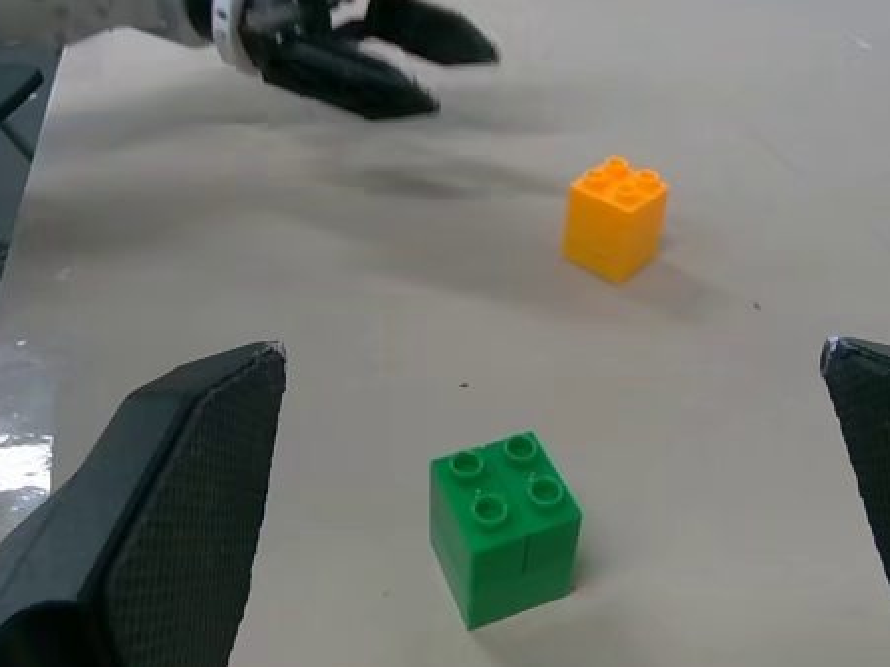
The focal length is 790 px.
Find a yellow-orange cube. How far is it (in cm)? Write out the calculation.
Position in the image: (616, 211)
Edge pixels: (601, 275), (627, 161)
Span in pixels = sqrt((627 - 601)**2 + (275 - 161)**2) = 117 px
True span ~ 5.0 cm
Depth = focal length * true span / span in pixels = 790 * 5.0 / 117 = 33.8 cm
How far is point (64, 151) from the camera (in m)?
0.40
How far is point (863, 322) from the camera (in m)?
0.32
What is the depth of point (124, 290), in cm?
31.8
